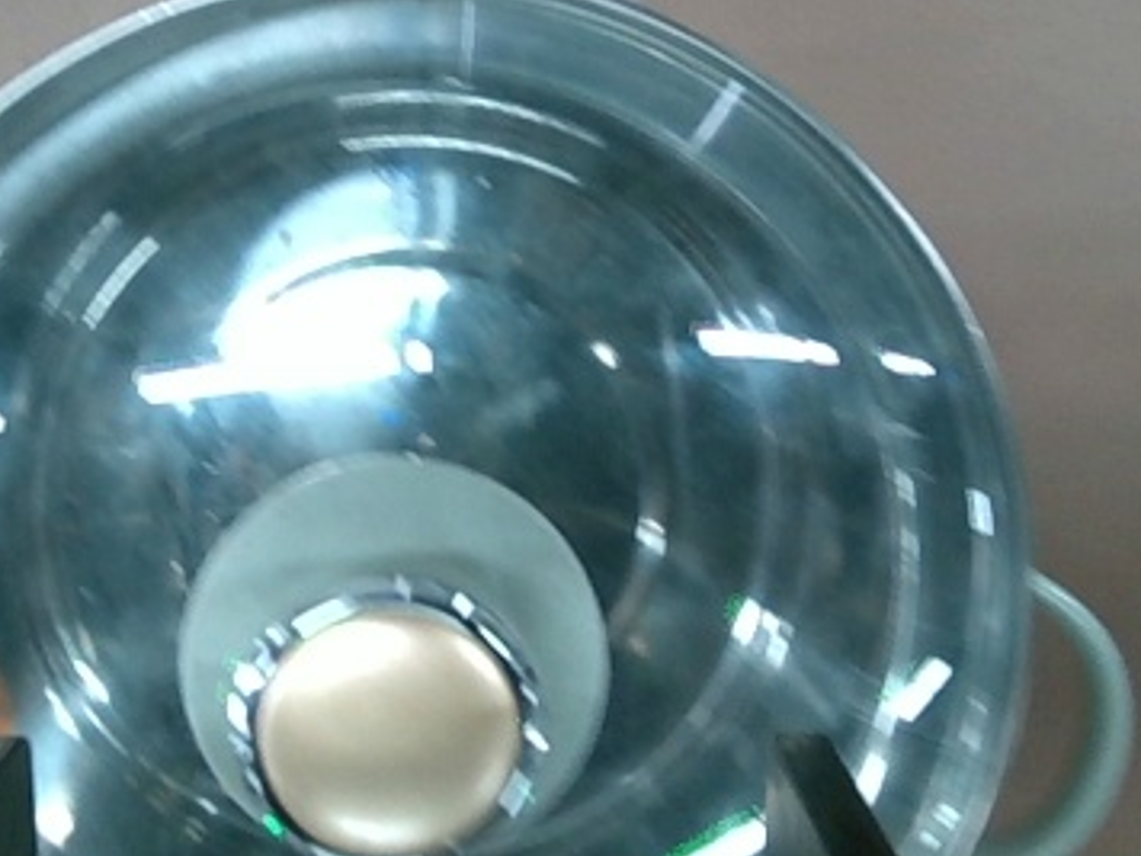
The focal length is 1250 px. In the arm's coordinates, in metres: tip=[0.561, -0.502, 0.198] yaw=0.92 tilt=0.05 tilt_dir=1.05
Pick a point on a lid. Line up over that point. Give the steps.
Lid: at (395, 543)
Going straight down, the gripper lands at: (405, 709)
Error right in the image: about -0.002 m
Error up in the image: about 0.020 m
Image right, in the arm's axes = (cos(yaw), sin(yaw)) = (cos(0.92), sin(0.92)) = (0.606, 0.796)
Image up, in the arm's axes = (-sin(yaw), cos(yaw)) = (-0.796, 0.606)
Move = error right * image right + error up * image up = -0.002 * (0.606, 0.796) + 0.020 * (-0.796, 0.606) = (-0.017, 0.011) m
Target = tip + move = (0.561, -0.502) + (-0.017, 0.011) = (0.544, -0.491) m
Distance to move = sqrt((-0.017)^2 + 0.011^2) = 0.02025 m
Lined up already (within 0.02 m)? 0.02025 >= 0.02, so no
